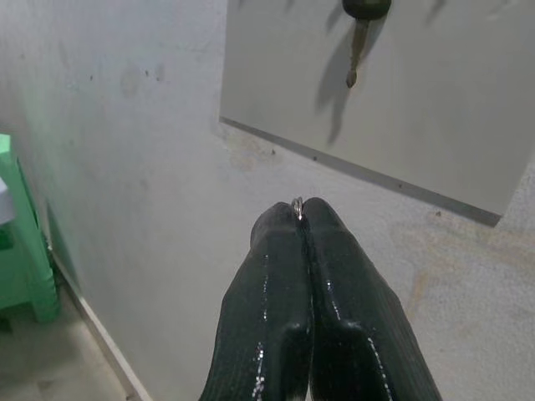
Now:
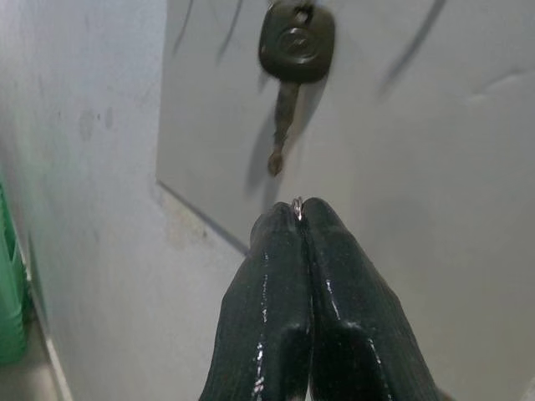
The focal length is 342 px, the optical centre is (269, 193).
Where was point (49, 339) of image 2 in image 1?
[82, 297]
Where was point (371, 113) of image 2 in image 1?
[424, 33]
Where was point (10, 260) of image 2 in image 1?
[36, 227]
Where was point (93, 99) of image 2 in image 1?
[138, 58]
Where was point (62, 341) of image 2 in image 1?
[98, 294]
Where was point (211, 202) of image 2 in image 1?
[281, 124]
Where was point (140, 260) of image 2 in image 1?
[200, 192]
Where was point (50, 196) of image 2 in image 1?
[79, 160]
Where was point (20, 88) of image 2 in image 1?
[31, 59]
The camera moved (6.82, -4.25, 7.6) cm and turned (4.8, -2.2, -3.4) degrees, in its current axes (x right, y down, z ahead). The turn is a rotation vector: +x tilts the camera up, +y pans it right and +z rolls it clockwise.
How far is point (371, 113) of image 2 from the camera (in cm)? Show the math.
Match in image 1: (424, 33)
Lens distortion: small
Without the rotation = (424, 33) rotated by (-4.8, 2.2, 3.4) degrees = (443, 74)
Disparity in x = 443 - 371 = 72 px
Pixels from centre = 443 - 269 = 174 px
Depth = (focal length · move right - pixels from centre · move ahead) / disparity = (342 · 6.82 - 174 · 7.6) / 72 = (2332.44 - 1322.4) / 72 = 1010.04 / 72 = 14.0 cm
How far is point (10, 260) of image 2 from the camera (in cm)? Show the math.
Match in image 1: (36, 227)
Lens distortion: small
Without the rotation = (36, 227) rotated by (-4.8, 2.2, 3.4) degrees = (50, 242)
Disparity in x = 50 - 10 = 40 px
Pixels from centre = 50 - 269 = -219 px
Depth = (focal length · move right - pixels from centre · move ahead) / disparity = (342 · 6.82 - (-219) · 7.6) / 40 = (2332.44 - (-1664.4)) / 40 = 3996.84 / 40 = 99.9 cm
